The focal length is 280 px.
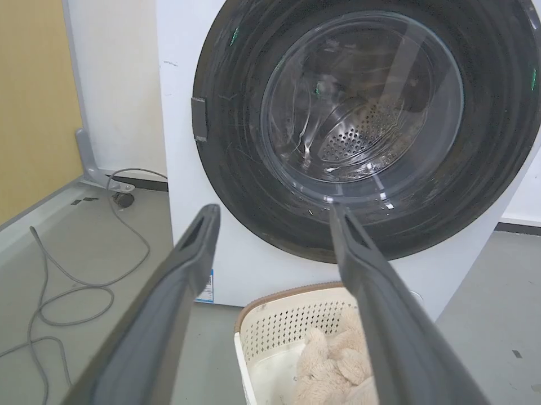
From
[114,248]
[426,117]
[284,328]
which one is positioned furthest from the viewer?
[114,248]

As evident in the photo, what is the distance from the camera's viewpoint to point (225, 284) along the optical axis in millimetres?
617

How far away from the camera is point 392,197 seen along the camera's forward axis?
0.492 metres

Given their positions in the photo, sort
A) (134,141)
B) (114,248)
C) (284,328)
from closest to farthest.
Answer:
(284,328), (114,248), (134,141)

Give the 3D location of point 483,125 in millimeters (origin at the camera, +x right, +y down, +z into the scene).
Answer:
(319, -116, 389)

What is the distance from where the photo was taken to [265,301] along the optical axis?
527 mm

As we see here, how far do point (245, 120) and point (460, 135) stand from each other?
0.342 m

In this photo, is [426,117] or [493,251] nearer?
[426,117]

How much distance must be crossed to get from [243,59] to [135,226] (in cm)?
75.6

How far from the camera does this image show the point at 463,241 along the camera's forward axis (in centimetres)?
51.1

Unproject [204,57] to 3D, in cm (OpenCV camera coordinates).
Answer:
(-8.8, -19.1, 35.9)

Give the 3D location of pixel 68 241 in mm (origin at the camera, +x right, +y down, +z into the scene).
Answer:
(-618, 119, 849)

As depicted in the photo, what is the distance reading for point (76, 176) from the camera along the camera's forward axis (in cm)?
99.9

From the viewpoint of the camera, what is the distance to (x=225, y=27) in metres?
0.339

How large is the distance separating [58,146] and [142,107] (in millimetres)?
294

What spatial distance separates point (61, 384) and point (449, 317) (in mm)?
886

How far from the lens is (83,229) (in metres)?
0.905

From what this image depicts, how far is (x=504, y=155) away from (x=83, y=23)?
116.0cm

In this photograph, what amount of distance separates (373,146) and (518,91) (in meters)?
0.213

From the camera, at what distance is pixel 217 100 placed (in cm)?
38.6

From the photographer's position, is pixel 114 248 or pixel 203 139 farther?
pixel 114 248

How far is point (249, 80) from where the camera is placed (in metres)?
0.387

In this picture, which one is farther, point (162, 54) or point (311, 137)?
point (311, 137)
